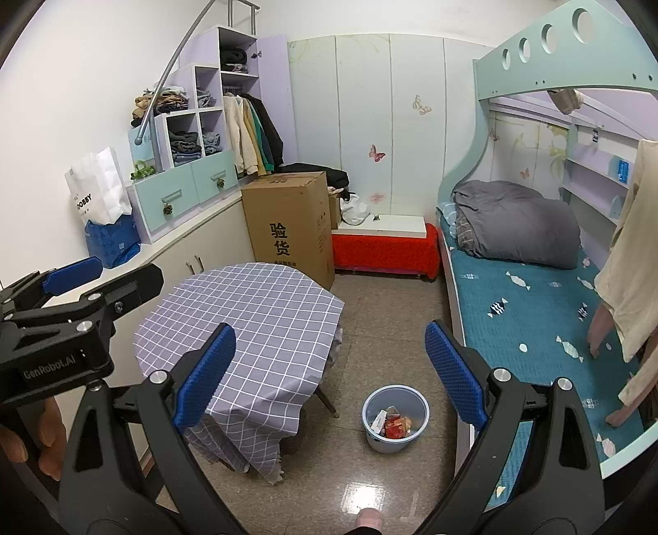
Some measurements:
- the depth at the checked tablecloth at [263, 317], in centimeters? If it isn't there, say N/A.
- 63.7 centimeters
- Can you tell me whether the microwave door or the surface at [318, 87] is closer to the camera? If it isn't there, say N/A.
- N/A
